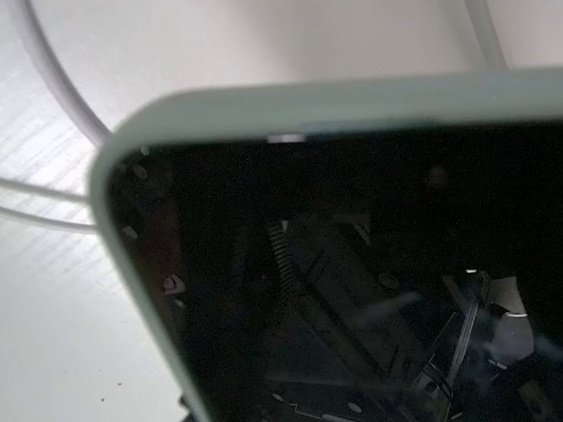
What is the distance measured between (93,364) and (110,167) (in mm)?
162

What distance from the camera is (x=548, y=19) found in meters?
0.15

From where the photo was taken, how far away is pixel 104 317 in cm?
19.6

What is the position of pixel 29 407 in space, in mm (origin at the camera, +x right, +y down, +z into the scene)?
(-90, 68, 213)

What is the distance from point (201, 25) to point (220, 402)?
0.10m

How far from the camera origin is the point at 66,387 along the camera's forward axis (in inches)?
8.29

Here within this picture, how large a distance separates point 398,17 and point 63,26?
98mm

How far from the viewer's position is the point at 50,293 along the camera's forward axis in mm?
189

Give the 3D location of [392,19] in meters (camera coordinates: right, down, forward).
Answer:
(0.037, -0.061, 0.145)

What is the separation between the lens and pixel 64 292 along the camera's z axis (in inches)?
7.45

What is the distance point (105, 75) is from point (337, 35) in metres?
0.07

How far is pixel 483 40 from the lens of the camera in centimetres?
14.9

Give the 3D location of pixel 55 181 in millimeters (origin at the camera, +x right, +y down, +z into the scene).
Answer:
(-67, -10, 168)

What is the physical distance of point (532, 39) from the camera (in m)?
0.15

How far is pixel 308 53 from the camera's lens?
150mm

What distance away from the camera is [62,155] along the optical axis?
163 millimetres
